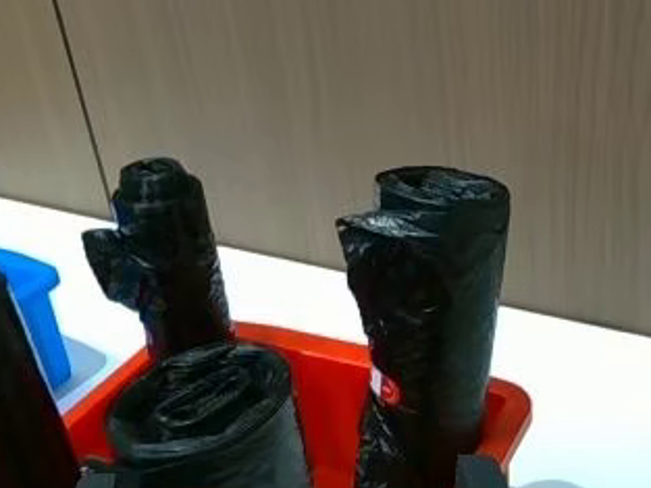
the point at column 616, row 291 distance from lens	46.7 cm
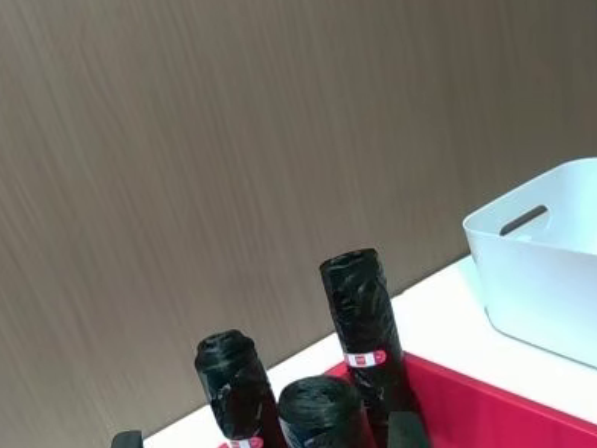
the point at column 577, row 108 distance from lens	84.7 cm
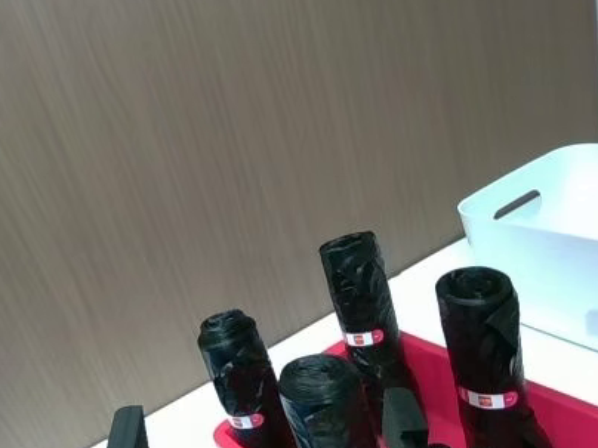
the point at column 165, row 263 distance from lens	56.5 cm
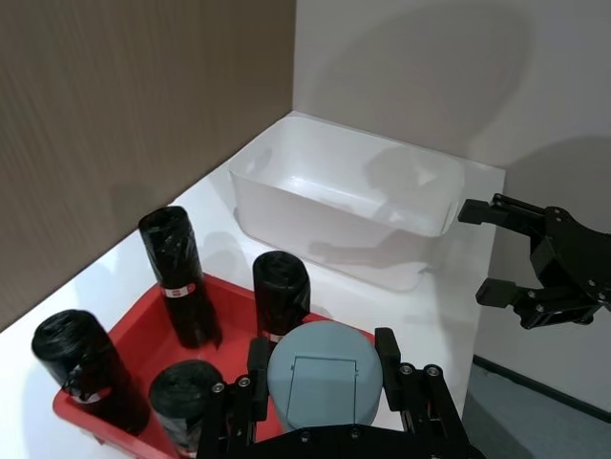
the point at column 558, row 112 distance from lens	65.1 cm
